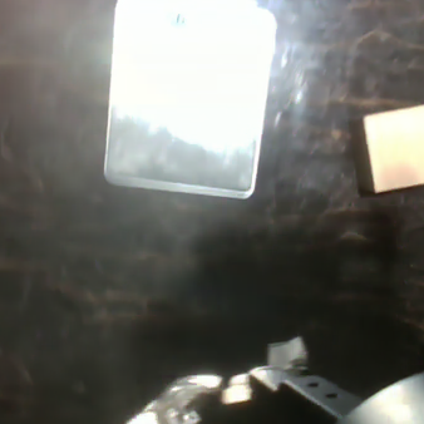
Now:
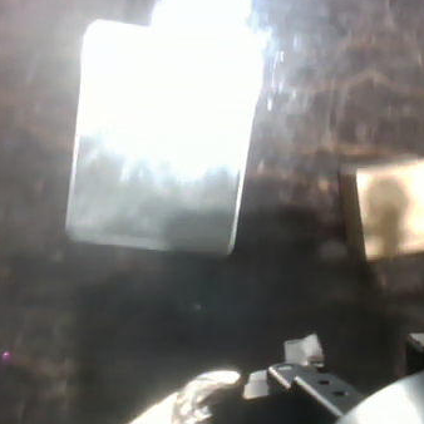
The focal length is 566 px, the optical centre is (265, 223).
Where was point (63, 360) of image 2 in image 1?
[102, 297]
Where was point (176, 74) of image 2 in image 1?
[199, 33]
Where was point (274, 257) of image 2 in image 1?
[291, 202]
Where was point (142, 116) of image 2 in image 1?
[169, 71]
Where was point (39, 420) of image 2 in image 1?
[81, 352]
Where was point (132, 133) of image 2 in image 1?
[160, 87]
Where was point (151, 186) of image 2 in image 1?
[178, 135]
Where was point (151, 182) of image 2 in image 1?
[178, 132]
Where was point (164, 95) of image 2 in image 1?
[189, 53]
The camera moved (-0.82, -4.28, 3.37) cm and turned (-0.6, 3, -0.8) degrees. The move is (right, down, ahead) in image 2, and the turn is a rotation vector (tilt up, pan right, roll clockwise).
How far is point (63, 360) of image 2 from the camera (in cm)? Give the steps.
In image 1: (102, 297)
Lens distortion: small
Without the rotation = (102, 297) rotated by (0.6, -3, 0.8) degrees = (69, 290)
Shift in y = 290 - 360 = -70 px
Pixels from centre = 290 - 223 = 67 px
Depth = (focal length * move down - pixels from centre * move ahead) / shift = (566 * (-4.28) - 67 * 3.37) / (-70) = (-2422.48 - 225.79) / (-70) = -2648.27 / (-70) = 37.8 cm
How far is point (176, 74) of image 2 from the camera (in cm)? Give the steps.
In image 1: (199, 33)
Lens distortion: small
Without the rotation = (199, 33) rotated by (0.6, -3, 0.8) degrees = (171, 24)
Shift in y = 24 - 74 = -50 px
Pixels from centre = 24 - 223 = -199 px
Depth = (focal length * move down - pixels from centre * move ahead) / shift = (566 * (-4.28) - (-199) * 3.37) / (-50) = (-2422.48 - (-670.63)) / (-50) = -1751.85 / (-50) = 35.0 cm
